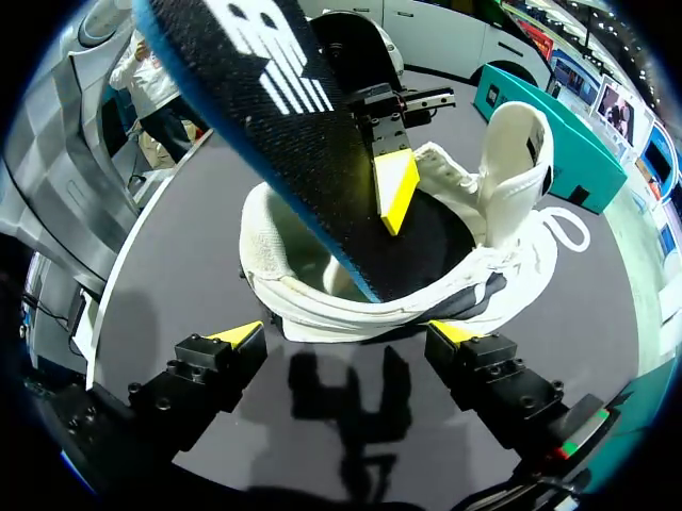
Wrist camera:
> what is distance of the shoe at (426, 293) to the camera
About 10.0 centimeters
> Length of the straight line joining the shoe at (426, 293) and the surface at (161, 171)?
About 105.2 centimeters
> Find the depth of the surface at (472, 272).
About 9.8 centimeters
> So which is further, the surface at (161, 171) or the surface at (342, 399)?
The surface at (161, 171)
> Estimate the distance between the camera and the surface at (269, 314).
About 18.5 centimeters
